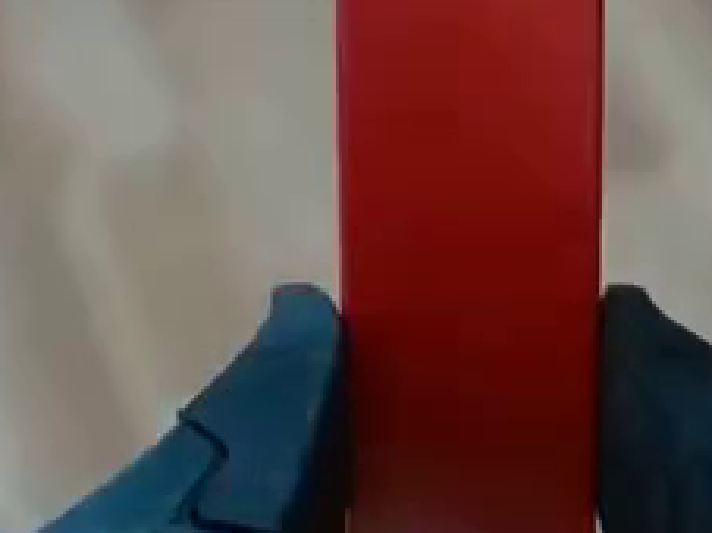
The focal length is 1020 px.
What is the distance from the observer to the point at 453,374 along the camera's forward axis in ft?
0.33

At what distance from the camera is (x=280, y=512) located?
63 mm

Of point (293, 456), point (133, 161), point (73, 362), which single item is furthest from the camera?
point (133, 161)

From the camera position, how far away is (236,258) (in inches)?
13.30

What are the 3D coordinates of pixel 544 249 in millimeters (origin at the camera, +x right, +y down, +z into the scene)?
(18, -2, 96)

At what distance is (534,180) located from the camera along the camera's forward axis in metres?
0.09

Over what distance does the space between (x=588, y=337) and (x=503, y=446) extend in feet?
0.05

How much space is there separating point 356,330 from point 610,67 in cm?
32.9

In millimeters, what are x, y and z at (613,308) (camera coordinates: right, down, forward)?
(25, 4, 98)

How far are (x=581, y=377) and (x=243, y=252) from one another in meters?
0.25

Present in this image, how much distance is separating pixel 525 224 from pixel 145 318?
24.4 centimetres

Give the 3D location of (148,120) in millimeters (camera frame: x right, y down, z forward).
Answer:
(-73, -52, 355)

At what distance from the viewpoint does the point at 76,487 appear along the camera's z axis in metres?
0.30

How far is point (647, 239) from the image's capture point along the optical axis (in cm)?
36.7

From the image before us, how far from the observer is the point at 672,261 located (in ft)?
1.20

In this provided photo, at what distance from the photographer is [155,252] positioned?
1.096 ft

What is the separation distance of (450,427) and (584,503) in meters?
0.01

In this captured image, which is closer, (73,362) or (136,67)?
(73,362)

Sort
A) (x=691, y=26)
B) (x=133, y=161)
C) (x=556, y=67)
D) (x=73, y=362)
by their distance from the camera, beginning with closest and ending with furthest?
(x=556, y=67)
(x=73, y=362)
(x=133, y=161)
(x=691, y=26)

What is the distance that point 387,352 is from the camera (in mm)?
99

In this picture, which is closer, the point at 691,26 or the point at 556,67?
the point at 556,67
